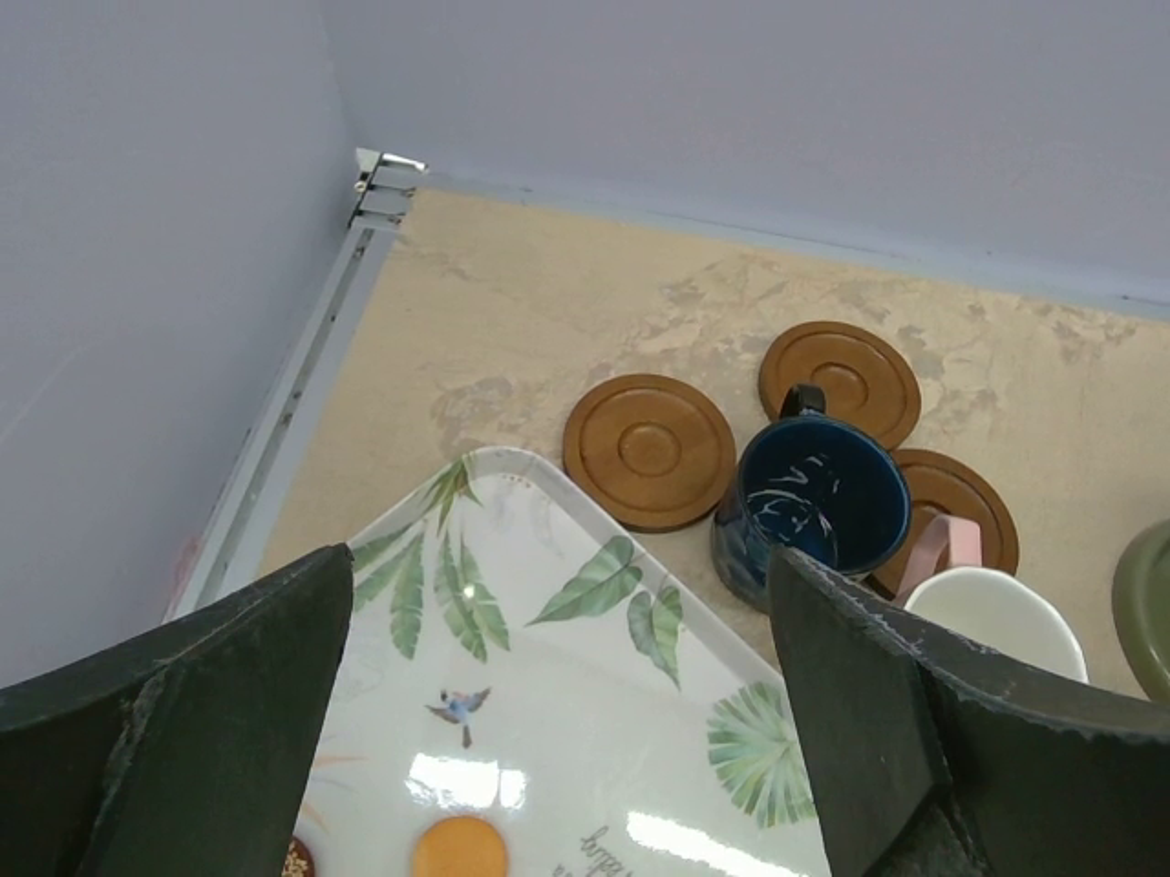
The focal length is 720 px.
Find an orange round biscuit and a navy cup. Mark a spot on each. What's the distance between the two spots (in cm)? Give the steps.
Orange round biscuit: pixel (461, 845), depth ≈ 33.4 cm
Navy cup: pixel (818, 488), depth ≈ 40.7 cm
Gap in the image plane ≈ 25.1 cm
Depth gap = 40.7 − 33.4 = 7.3 cm
Total distance = √(gap in the image plane² + depth gap²) = √(25.1² + 7.3²) = 26.1 cm
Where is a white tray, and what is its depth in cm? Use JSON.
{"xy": [635, 748], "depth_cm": 36.6}
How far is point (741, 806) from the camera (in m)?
0.36
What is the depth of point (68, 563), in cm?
34.3
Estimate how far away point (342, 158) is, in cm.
56.3
